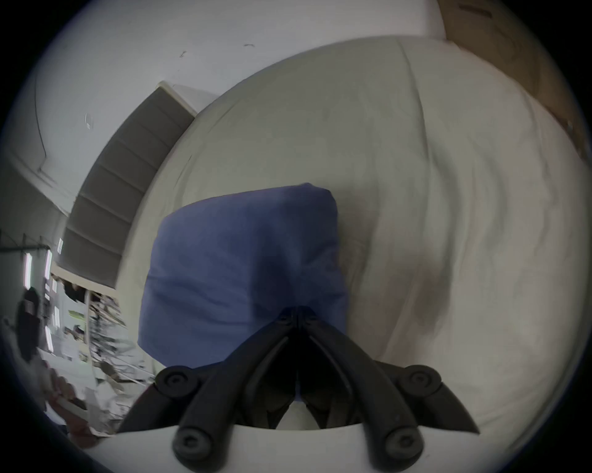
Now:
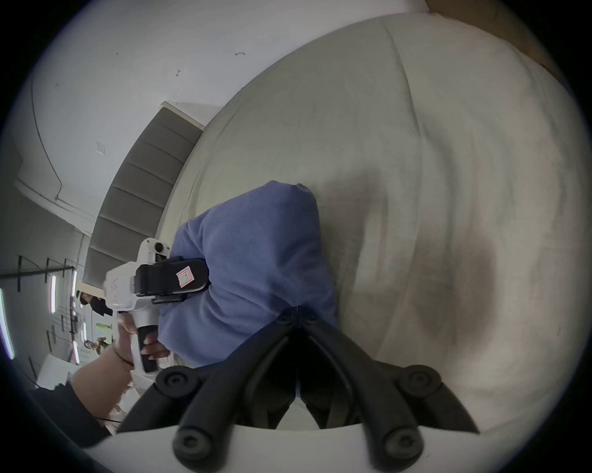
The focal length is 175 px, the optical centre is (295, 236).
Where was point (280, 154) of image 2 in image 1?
[286, 154]
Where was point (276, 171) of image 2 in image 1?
[280, 171]
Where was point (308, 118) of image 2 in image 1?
[318, 122]
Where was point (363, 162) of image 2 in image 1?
[375, 176]
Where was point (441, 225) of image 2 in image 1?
[441, 243]
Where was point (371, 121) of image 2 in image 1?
[384, 138]
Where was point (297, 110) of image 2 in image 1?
[306, 112]
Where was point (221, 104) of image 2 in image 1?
[218, 94]
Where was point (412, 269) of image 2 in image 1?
[415, 280]
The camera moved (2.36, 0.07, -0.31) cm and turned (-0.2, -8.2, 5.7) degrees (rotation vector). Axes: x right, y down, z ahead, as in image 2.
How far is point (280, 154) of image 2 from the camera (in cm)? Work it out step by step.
Same point in image 1: (286, 154)
Lens distortion: too large to triangulate
Estimated depth: about 18.4 cm
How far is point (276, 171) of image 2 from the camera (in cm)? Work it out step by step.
Same point in image 1: (280, 171)
Lens distortion: small
Without the rotation = (280, 171) rotated by (0.2, 8.2, -5.7) degrees = (299, 171)
Disparity in x = 299 - 276 = 23 px
Pixels from centre = 299 - 295 = 4 px
Depth = (focal length * move right - pixels from centre * move ahead) / disparity = (175 * 2.36 - 4 * (-0.31)) / 23 = (413 - (-1.24)) / 23 = 414.24 / 23 = 18.0 cm
